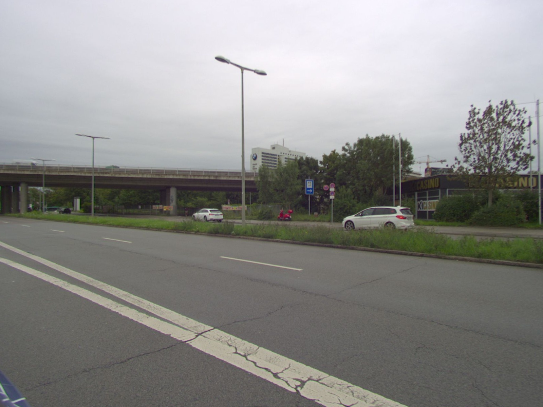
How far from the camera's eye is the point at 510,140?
25049mm

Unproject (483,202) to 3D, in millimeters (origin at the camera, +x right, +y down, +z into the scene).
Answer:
(16485, -75, 26974)

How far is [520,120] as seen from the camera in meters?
24.3

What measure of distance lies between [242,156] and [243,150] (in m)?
0.30

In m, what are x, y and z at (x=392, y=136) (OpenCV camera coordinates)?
(12.82, -6.96, 36.40)

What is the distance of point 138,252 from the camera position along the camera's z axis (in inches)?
432

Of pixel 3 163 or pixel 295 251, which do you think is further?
pixel 3 163

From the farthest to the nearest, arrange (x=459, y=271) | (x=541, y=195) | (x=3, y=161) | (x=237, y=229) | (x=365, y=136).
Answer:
(x=3, y=161)
(x=365, y=136)
(x=541, y=195)
(x=237, y=229)
(x=459, y=271)

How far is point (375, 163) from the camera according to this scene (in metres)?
35.3

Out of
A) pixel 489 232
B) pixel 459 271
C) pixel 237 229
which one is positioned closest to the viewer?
pixel 459 271

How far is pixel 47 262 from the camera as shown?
8819mm

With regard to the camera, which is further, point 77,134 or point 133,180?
point 133,180

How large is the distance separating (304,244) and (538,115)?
20.1m

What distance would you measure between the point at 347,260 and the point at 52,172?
209ft

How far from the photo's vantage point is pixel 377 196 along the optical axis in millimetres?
35308

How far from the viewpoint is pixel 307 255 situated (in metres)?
9.97

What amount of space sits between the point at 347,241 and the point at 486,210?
1782 cm

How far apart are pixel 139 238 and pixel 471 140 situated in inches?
926

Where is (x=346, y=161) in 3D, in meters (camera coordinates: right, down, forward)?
(9.06, -4.96, 41.49)

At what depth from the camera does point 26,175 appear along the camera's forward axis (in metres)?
60.8

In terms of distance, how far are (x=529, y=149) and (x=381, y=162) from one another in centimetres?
1308

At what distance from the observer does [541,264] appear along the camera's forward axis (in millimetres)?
7791
